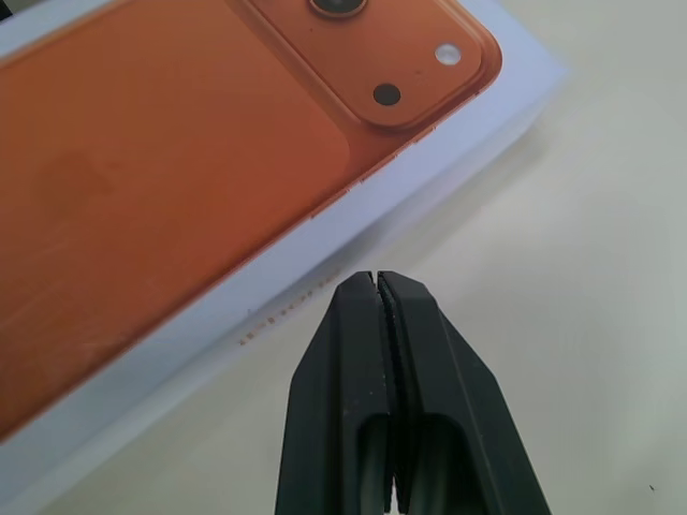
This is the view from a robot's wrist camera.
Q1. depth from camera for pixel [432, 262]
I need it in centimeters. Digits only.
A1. 13.5

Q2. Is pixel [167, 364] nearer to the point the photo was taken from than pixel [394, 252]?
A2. yes

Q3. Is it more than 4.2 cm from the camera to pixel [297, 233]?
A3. yes

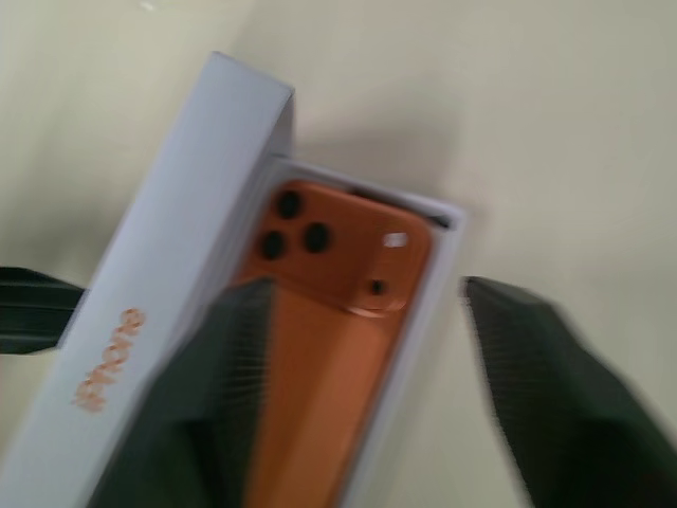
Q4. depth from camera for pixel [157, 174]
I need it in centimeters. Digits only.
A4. 13.1

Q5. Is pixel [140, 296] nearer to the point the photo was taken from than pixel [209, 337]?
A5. no

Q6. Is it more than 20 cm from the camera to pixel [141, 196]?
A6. no

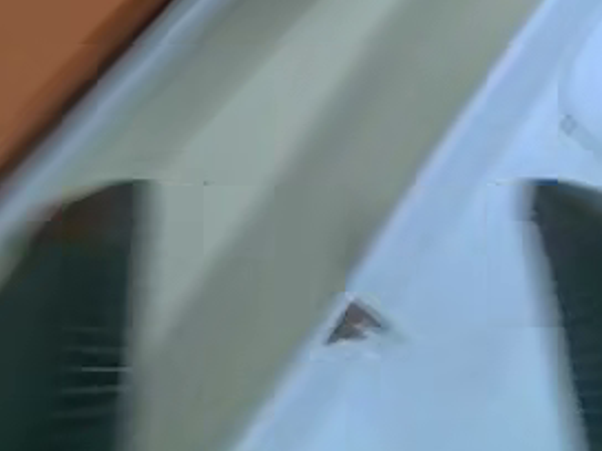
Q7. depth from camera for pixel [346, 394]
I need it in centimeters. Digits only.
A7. 15.4

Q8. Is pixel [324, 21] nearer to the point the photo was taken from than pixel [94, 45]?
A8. no

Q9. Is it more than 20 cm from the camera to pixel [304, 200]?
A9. no

